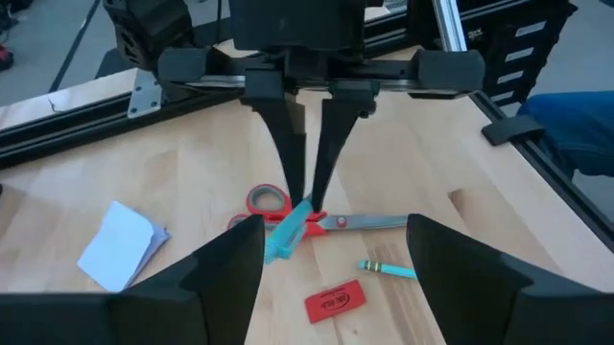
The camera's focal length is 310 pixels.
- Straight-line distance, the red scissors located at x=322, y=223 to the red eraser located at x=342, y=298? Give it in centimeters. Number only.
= 7.2
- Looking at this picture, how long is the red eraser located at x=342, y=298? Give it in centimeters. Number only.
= 4.9
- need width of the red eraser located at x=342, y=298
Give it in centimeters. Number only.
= 1.9
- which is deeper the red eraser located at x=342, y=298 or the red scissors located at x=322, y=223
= red scissors
